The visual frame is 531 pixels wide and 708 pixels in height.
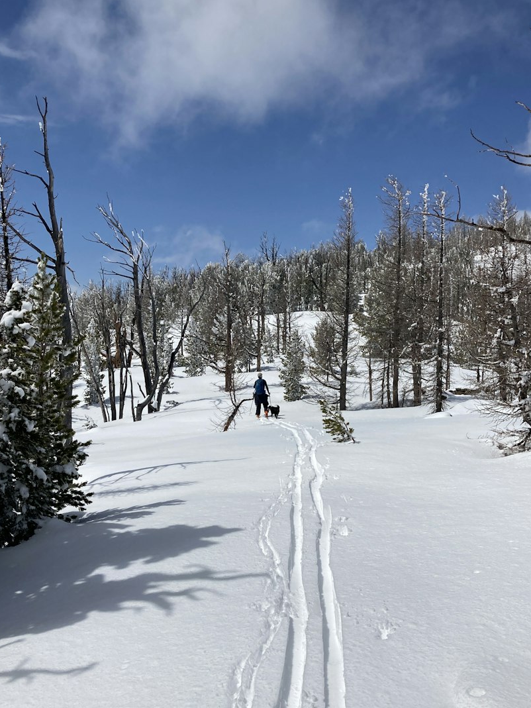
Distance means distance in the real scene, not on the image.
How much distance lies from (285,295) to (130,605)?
56438 millimetres

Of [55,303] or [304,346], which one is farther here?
[304,346]

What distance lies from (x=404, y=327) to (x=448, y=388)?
1245 centimetres

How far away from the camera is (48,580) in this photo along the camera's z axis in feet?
14.9

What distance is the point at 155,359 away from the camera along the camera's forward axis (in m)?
24.4

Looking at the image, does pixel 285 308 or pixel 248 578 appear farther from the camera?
pixel 285 308

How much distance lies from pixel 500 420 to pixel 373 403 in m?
19.3

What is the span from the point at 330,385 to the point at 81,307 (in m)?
63.0

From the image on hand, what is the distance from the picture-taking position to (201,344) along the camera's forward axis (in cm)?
4729

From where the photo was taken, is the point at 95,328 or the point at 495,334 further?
the point at 95,328

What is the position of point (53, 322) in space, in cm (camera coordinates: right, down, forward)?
(-311, -46, 678)

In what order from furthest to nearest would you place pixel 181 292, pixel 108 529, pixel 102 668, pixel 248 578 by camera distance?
pixel 181 292 > pixel 108 529 > pixel 248 578 > pixel 102 668

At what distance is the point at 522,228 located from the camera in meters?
15.2

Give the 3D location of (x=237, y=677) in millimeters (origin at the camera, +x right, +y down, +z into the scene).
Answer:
(-169, 1937, 2768)

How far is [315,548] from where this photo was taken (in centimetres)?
463

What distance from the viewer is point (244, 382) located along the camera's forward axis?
35485 mm

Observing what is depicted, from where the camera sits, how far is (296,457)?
31.9 feet

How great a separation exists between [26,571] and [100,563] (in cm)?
90

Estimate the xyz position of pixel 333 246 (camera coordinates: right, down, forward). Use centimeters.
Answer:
(383, -606, 2610)

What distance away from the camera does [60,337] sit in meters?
7.38

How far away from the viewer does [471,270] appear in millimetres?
14355

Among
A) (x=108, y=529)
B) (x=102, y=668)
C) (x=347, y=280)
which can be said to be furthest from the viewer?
(x=347, y=280)

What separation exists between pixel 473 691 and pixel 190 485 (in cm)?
578
